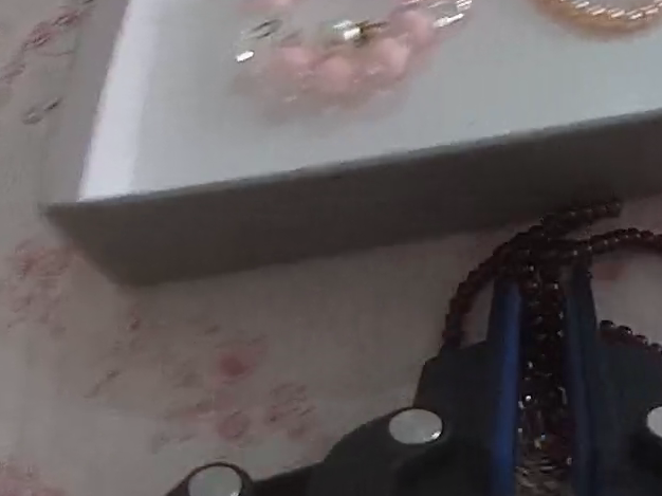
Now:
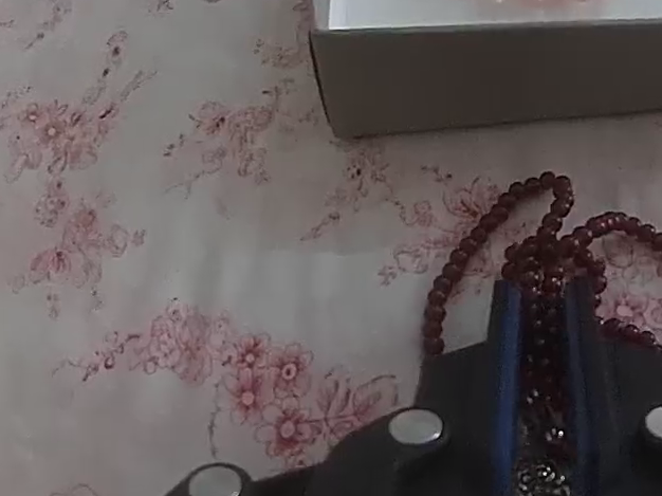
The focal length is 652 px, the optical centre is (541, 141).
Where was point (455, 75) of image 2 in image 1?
[188, 232]
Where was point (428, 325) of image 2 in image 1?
hidden
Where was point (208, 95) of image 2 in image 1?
[22, 235]
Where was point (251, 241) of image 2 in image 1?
[49, 397]
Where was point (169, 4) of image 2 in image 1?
out of view
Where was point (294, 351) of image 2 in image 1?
out of view
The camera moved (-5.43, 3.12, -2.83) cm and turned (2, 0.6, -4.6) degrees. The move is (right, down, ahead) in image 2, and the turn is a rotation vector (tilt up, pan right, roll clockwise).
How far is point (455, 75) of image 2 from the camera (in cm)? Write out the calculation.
In image 1: (188, 232)
Lens distortion: too large to triangulate
Estimated depth ~ 14.3 cm
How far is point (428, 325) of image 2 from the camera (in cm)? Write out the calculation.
In image 1: hidden, so can't triangulate
Estimated depth ~ 12.7 cm
